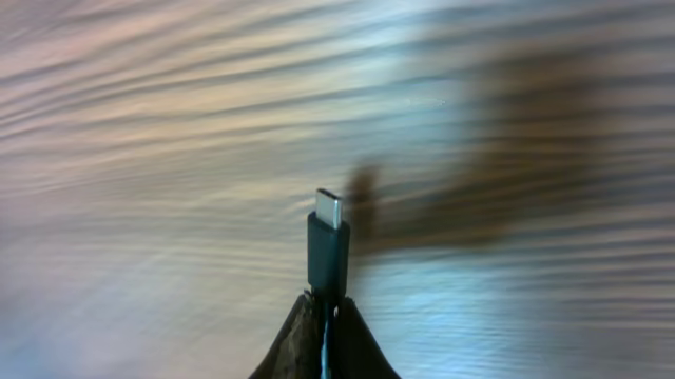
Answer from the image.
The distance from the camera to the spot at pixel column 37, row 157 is 13 centimeters.
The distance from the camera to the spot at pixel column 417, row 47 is 8 centimeters.
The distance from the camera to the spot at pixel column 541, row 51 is 7 centimeters.
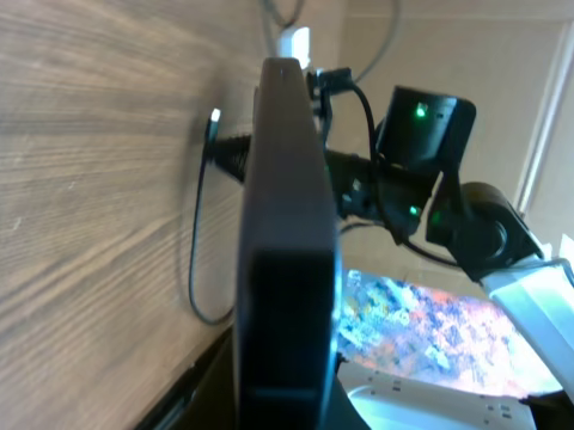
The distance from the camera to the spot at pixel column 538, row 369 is 96 centimeters.
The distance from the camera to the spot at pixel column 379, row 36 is 88 centimeters.
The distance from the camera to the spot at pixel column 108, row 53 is 25 centimeters.
